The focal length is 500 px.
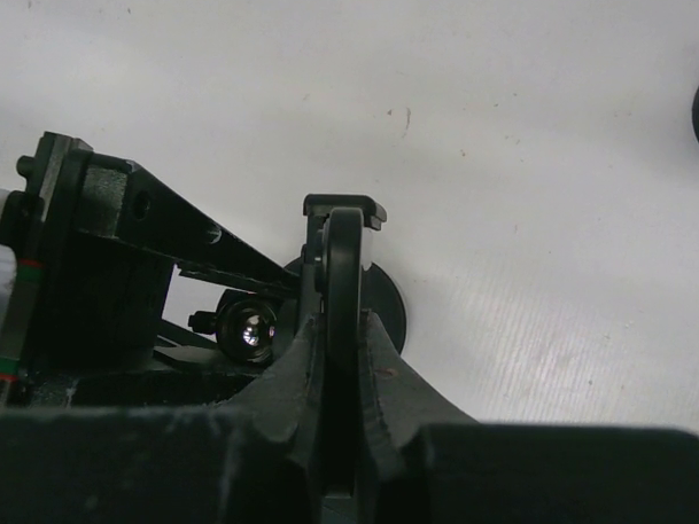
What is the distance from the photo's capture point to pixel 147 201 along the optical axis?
0.470 feet

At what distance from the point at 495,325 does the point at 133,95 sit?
402 millimetres

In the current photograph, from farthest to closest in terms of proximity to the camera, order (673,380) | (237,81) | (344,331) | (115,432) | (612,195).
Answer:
(237,81)
(612,195)
(673,380)
(344,331)
(115,432)

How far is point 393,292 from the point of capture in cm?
38.1

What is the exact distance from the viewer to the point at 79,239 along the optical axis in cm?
13.4

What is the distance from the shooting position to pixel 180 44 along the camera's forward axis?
0.477 m

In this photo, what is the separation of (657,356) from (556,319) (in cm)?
7.0

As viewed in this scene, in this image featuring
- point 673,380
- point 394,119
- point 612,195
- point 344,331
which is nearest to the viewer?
point 344,331

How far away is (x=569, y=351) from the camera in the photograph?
14.07 inches

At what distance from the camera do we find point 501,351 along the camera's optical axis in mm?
368

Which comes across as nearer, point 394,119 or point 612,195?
point 612,195

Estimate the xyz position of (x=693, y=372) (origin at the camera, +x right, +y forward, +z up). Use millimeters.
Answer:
(233, 338, -75)

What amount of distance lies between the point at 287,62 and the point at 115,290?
0.351 m

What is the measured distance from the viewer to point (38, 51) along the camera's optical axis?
1.709 ft

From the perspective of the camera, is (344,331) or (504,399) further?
(504,399)

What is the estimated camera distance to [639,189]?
0.364 meters

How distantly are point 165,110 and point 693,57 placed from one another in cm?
44.8

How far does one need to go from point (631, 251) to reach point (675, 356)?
77 millimetres

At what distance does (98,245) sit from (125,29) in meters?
0.453

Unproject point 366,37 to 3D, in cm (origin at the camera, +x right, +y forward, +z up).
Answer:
(1.3, 43.4, 19.9)

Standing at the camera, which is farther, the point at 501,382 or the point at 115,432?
the point at 501,382

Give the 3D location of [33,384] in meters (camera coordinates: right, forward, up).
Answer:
(-0.085, 0.129, -0.033)

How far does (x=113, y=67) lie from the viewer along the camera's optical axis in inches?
19.40
